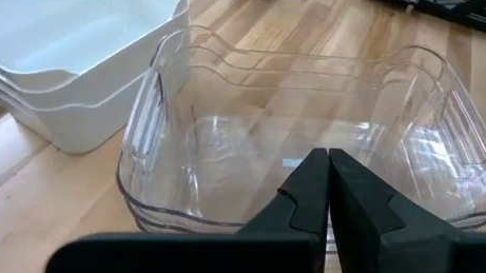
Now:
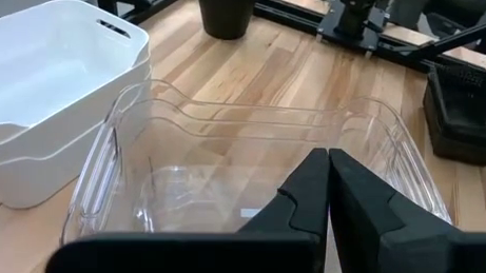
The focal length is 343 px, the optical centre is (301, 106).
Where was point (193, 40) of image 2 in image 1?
out of view
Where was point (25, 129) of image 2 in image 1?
[76, 76]
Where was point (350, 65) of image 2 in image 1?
[390, 21]
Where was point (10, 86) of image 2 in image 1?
[58, 39]
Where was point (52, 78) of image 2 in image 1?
[95, 32]
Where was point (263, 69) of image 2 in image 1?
[300, 23]
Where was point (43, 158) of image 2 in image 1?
[93, 106]
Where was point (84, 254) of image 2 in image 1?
on the gripper
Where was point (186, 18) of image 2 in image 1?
out of view
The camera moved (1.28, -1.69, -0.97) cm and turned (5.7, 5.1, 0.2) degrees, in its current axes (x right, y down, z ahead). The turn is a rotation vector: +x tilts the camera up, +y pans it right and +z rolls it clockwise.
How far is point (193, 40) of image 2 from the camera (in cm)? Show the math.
In image 1: out of view, so can't triangulate
Depth ≈ 63.4 cm
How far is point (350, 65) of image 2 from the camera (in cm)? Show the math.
In image 1: (390, 21)
Lens distortion: small
Corrected for the turn = (390, 21) rotated by (-5.7, -5.1, -0.2) degrees = (356, 57)
Shift in y = 57 − 65 = -8 px, too small to triangulate
Depth ≈ 67.9 cm
